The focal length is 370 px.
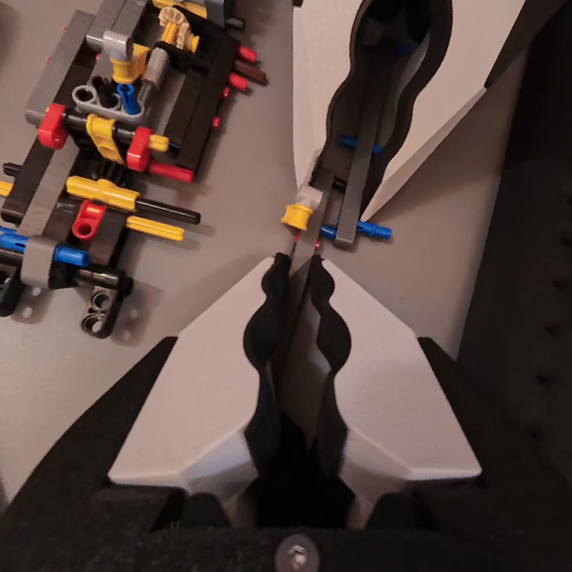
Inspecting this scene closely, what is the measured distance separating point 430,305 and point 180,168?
11.9 cm

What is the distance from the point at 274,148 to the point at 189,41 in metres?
0.056

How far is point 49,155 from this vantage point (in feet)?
0.461

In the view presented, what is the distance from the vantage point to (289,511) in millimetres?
126

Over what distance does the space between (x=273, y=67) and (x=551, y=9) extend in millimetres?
110

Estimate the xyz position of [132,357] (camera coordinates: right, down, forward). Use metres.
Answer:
(-0.055, 0.026, 0.134)

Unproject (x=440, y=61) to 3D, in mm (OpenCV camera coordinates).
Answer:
(54, -78, 130)

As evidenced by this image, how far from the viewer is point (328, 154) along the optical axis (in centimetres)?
17.2

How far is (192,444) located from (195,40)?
0.546 feet

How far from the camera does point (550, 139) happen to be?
17.7 cm

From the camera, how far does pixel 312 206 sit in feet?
0.448

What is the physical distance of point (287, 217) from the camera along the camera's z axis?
139mm

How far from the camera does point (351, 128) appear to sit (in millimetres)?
179

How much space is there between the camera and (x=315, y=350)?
0.146 meters

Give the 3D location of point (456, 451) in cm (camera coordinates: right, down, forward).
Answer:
(3.2, 3.1, 6.5)

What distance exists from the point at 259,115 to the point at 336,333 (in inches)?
4.62

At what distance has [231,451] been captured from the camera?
0.220 ft

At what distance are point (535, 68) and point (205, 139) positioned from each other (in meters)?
0.187

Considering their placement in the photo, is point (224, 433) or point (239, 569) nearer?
point (239, 569)
